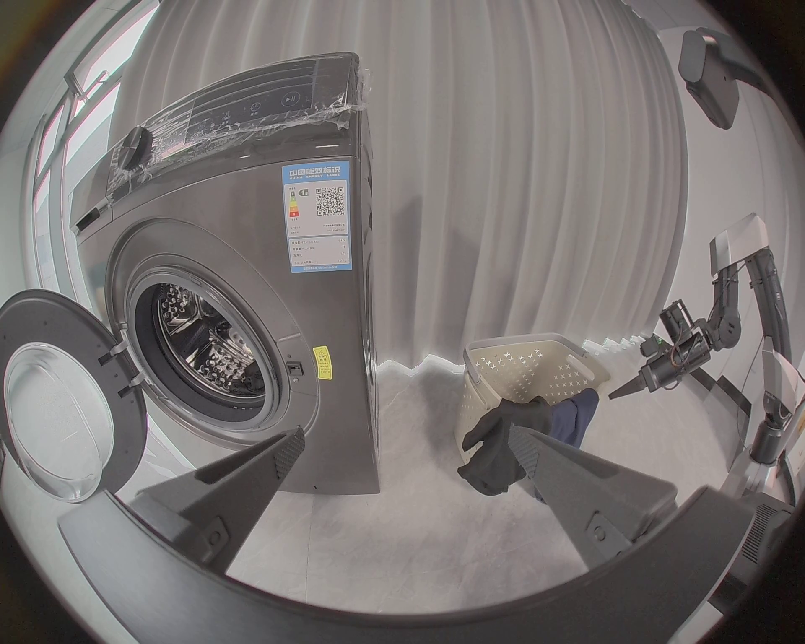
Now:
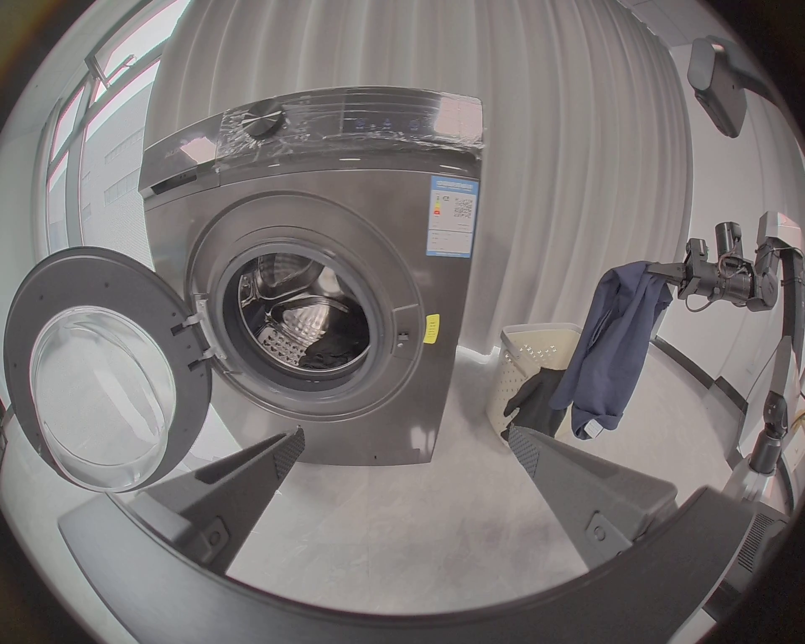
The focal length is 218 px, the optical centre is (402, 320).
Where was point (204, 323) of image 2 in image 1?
[130, 350]
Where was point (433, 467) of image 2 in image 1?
[383, 498]
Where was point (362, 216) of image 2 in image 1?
[216, 234]
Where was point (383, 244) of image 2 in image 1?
[243, 264]
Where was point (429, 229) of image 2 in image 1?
[288, 238]
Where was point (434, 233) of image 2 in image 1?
[296, 242]
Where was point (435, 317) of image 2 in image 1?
[323, 349]
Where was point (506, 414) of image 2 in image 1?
[465, 447]
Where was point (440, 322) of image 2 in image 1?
[330, 355]
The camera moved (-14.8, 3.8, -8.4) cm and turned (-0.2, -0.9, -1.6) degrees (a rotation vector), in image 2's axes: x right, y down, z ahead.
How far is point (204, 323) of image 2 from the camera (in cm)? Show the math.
Match in image 1: (130, 350)
Lens distortion: too large to triangulate
Depth: about 33.2 cm
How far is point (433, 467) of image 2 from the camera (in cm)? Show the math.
Match in image 1: (383, 498)
Lens distortion: too large to triangulate
Depth: about 57.8 cm
